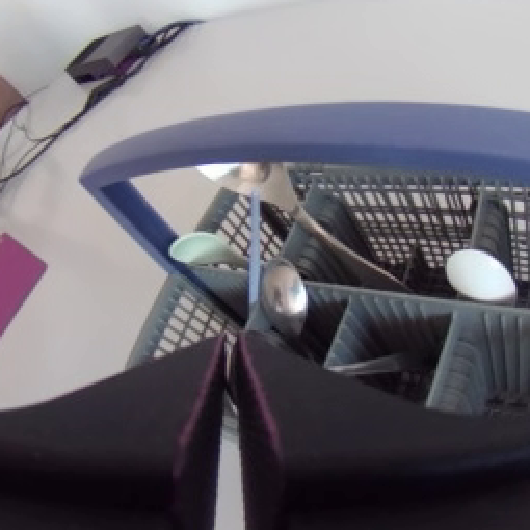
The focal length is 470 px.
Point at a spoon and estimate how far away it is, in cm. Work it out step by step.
Location: (198, 248)
Edge pixels: (171, 247), (235, 249)
Span in pixels = √((235 − 171)² + (249 − 247)²) = 64 px
Real span ≈ 3.7 cm
Depth = focal length × real span ÷ span in pixels = 470 × 3.7 ÷ 64 = 27.2 cm
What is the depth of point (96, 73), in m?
1.013
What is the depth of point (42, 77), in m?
1.688
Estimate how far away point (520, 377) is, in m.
0.185
